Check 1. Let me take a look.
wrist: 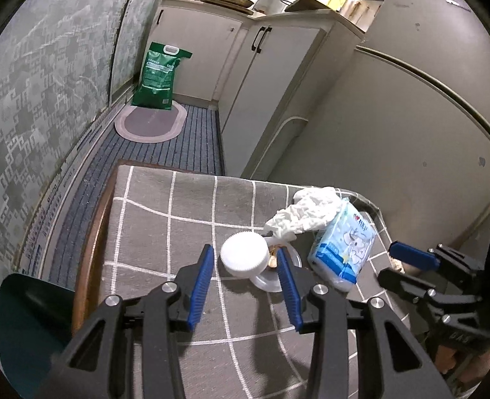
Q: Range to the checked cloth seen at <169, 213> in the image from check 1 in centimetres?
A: 12.7 centimetres
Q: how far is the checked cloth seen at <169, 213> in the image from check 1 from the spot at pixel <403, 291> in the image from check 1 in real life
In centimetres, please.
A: 17.8 centimetres
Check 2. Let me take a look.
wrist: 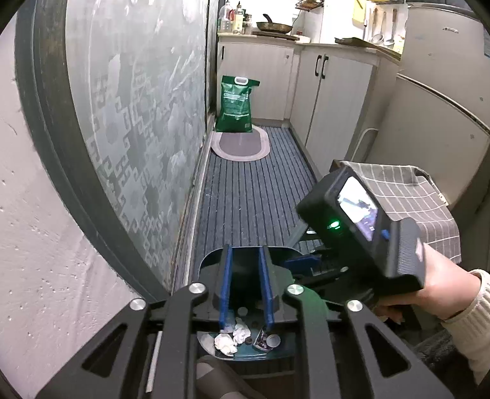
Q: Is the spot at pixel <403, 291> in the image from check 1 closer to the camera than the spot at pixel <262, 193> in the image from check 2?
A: Yes
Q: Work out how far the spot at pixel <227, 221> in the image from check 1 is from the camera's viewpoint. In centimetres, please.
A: 14.7 centimetres
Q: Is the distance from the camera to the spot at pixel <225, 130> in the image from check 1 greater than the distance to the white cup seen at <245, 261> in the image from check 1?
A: Yes
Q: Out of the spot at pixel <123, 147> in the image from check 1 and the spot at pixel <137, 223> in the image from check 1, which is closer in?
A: The spot at pixel <137, 223> in the image from check 1
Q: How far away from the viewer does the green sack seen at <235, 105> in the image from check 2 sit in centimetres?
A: 127.8 centimetres
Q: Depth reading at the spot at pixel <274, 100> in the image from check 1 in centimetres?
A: 47.6 centimetres
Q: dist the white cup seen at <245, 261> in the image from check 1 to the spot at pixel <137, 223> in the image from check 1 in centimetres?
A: 6.9 centimetres
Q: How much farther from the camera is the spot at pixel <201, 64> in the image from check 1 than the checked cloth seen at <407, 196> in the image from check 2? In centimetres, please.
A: 72.2 centimetres
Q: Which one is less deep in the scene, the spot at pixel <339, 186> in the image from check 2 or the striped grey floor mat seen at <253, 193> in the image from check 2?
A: The spot at pixel <339, 186> in the image from check 2
